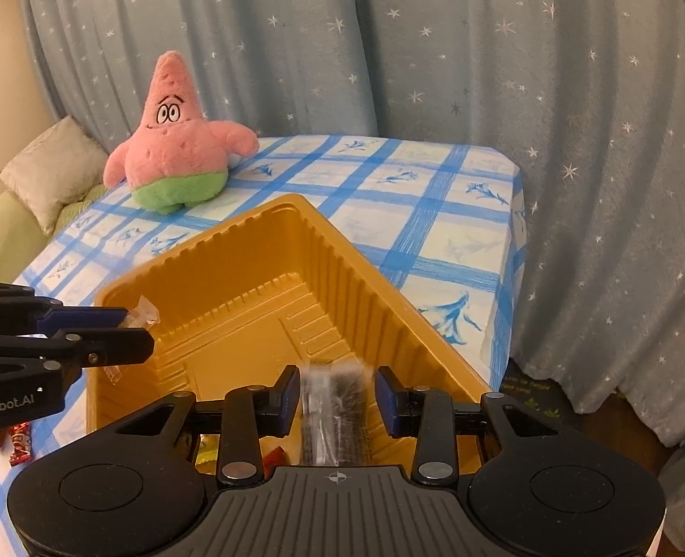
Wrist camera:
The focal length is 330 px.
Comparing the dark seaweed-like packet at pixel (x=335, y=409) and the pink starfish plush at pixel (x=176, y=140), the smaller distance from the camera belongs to the dark seaweed-like packet.
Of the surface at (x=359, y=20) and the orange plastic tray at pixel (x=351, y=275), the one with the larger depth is the surface at (x=359, y=20).
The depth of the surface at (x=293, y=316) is 27.8cm.
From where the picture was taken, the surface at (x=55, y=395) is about 8.2cm away.
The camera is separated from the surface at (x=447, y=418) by 7.7cm.
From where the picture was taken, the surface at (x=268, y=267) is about 30.7cm away.
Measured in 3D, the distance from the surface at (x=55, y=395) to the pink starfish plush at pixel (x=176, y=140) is 40.3cm.
